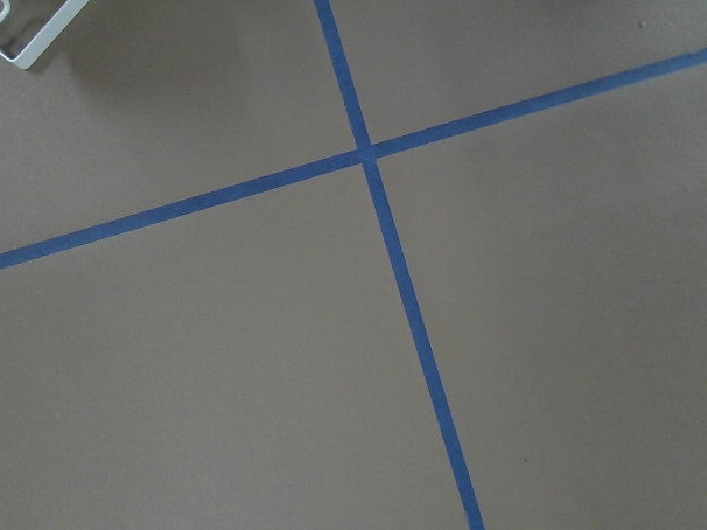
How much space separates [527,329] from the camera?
38.0 centimetres

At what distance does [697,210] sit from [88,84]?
439 millimetres

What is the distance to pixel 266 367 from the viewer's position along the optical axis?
0.382 metres

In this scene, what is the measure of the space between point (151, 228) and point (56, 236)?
0.067 meters

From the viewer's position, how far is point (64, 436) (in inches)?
15.08

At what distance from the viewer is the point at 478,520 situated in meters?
0.380

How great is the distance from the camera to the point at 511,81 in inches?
15.01

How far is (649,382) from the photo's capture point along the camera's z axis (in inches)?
14.94

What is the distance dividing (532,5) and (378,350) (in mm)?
267

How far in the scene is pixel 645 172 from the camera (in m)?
0.380

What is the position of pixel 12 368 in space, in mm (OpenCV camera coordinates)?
(-241, 73, 384)

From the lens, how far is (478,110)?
381 millimetres

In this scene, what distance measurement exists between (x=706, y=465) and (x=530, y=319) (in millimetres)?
164

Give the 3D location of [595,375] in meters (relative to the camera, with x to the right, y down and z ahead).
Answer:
(0.171, 0.078, 0.380)

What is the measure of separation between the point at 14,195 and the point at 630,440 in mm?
468

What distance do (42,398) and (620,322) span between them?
411 mm

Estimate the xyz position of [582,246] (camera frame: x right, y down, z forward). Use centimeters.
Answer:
(16.2, -1.3, 38.0)

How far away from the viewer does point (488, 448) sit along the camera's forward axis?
380 millimetres
